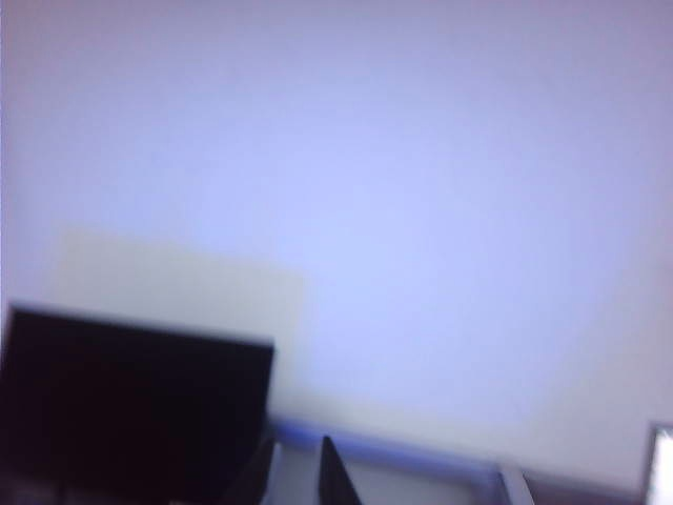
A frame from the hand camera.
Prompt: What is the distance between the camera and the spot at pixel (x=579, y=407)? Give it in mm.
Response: 828 millimeters.

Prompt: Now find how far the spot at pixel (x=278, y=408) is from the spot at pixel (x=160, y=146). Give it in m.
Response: 0.522 meters.

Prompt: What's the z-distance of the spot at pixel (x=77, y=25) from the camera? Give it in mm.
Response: 851 millimeters.

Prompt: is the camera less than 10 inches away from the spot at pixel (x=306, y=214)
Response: No.

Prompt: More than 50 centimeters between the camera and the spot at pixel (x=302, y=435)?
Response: Yes.

